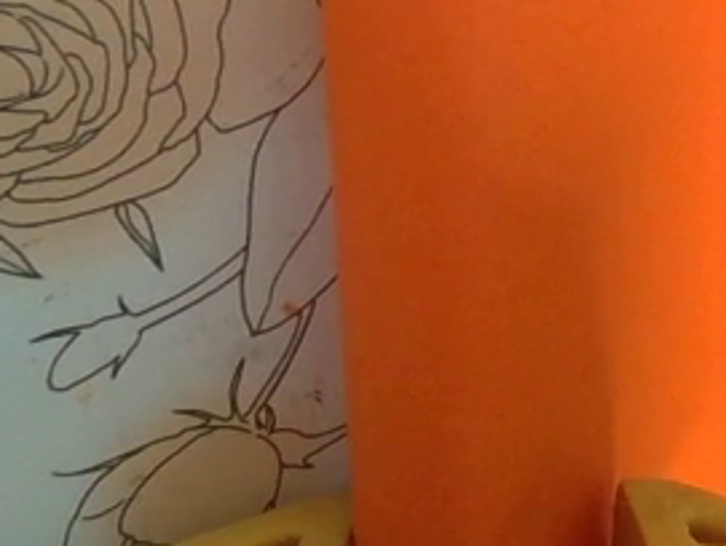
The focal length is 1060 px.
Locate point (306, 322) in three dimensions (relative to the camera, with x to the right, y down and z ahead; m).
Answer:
(-0.005, 0.004, 0.091)

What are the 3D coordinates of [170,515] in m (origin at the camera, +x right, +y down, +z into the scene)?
(-0.015, 0.019, 0.091)

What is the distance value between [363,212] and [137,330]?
0.020 metres

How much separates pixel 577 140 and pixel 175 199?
0.032 metres

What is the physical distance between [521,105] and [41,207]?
0.036 metres

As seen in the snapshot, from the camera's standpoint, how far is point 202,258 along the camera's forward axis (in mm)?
85

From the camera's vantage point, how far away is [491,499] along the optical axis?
8.7 cm

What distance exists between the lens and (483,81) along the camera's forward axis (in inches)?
3.05

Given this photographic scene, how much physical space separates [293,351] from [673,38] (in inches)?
1.69

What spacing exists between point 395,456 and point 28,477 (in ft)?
0.091

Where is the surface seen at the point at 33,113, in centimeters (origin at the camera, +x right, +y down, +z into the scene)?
(-2.3, -1.2, 7.7)

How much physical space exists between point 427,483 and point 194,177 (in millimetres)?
30

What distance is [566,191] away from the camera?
0.278 ft

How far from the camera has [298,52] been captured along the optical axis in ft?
0.274

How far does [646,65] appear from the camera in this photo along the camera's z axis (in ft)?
0.291

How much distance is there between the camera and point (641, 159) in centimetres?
9.1

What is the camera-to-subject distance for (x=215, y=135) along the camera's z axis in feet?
0.272

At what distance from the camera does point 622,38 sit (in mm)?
85
